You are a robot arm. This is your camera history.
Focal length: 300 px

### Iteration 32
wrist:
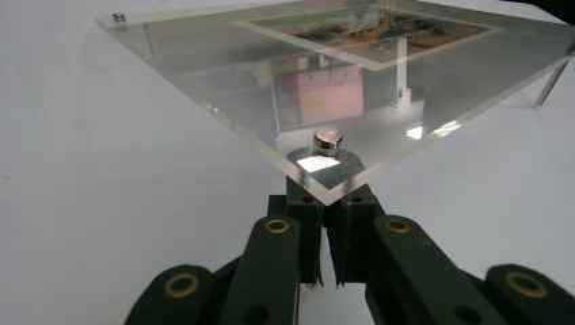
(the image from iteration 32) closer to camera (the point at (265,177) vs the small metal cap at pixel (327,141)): The small metal cap at pixel (327,141)

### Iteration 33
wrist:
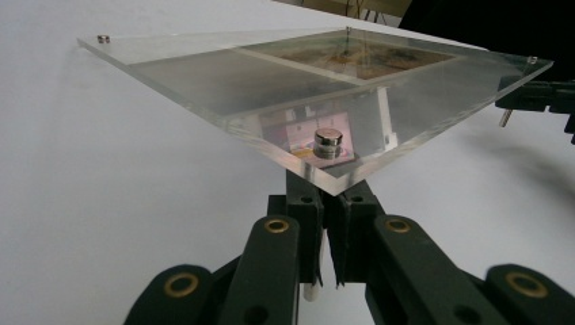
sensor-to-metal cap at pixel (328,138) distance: 90 millimetres
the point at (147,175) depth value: 168 millimetres
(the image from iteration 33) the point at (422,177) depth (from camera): 246 millimetres
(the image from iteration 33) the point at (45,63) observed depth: 201 millimetres
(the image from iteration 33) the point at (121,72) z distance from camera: 220 millimetres
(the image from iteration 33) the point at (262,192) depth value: 184 millimetres
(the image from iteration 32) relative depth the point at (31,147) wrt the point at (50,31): -66 millimetres
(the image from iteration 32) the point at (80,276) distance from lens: 115 millimetres
